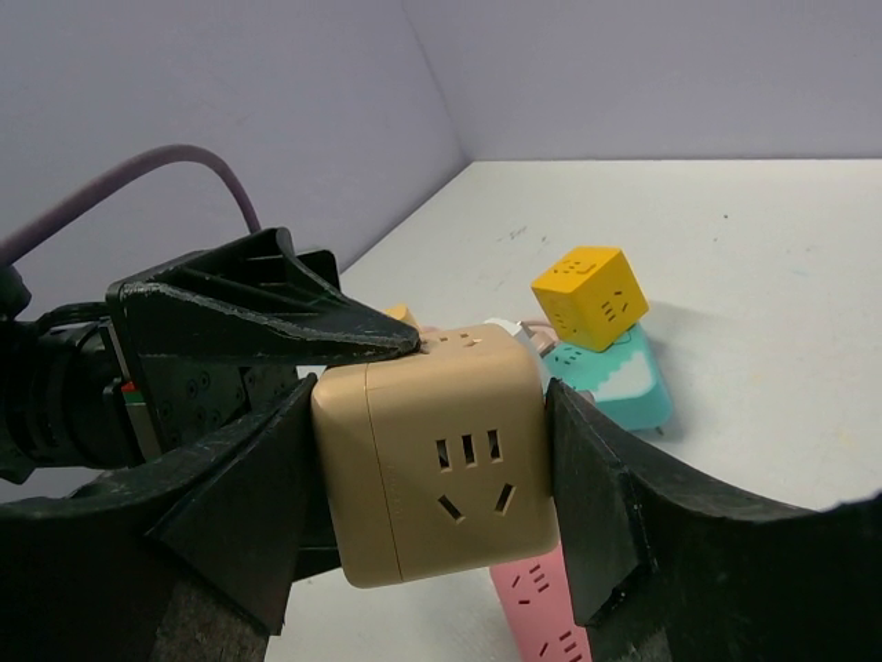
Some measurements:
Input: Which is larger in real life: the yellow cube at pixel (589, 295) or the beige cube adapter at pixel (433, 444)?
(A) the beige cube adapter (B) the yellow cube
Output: B
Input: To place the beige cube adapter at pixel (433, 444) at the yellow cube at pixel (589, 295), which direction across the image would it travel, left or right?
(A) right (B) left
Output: A
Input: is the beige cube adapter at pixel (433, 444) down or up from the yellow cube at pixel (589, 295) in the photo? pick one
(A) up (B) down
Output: B
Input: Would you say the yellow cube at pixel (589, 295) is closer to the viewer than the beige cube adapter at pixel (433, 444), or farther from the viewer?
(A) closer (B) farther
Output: B
